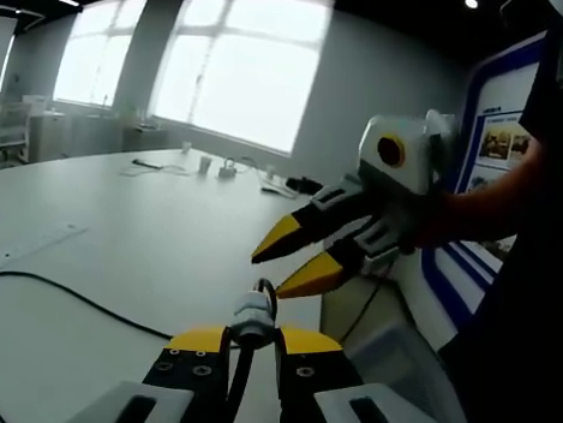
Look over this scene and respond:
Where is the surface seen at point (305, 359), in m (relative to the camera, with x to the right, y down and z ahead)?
(0.010, 0.052, 0.079)

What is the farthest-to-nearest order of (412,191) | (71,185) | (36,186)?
(71,185) → (36,186) → (412,191)

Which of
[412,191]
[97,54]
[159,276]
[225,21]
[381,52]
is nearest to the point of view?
[412,191]

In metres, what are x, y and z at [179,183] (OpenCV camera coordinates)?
(-0.455, -0.128, 1.070)

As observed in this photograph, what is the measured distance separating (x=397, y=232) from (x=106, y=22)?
447.4 cm

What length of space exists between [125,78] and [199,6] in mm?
1318

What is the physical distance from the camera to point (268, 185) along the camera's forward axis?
161.2cm

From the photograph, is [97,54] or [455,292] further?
[97,54]

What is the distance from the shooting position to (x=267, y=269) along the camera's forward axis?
0.631 m

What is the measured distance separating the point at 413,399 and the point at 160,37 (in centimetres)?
349.7

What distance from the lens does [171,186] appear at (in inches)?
38.41

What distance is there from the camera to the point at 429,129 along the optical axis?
0.174 meters

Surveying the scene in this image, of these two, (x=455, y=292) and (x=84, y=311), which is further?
(x=455, y=292)

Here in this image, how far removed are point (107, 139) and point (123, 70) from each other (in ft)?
5.550

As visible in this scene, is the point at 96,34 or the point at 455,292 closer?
the point at 455,292

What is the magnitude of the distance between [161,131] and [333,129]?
1767mm

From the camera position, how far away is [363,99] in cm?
216.4

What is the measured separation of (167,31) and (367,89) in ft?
7.793

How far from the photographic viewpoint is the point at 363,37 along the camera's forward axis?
6.550ft

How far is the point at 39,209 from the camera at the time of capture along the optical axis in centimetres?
44.3

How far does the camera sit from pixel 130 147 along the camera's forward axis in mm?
2105

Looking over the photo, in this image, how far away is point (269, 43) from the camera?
2202mm

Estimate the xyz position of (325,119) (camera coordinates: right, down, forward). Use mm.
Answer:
(435, -864, 2278)
